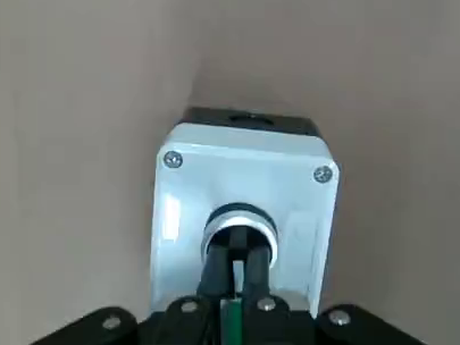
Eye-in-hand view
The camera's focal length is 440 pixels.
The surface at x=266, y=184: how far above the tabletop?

68 mm

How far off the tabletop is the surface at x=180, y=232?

68 mm

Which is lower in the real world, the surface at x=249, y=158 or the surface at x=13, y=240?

the surface at x=13, y=240

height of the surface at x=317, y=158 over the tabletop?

66 mm

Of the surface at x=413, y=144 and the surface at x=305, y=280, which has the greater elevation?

the surface at x=305, y=280

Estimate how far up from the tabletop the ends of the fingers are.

84 mm

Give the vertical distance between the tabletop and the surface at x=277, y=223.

68 mm

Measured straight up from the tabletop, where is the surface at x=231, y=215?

76 mm

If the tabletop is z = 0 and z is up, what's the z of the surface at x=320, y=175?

67 mm

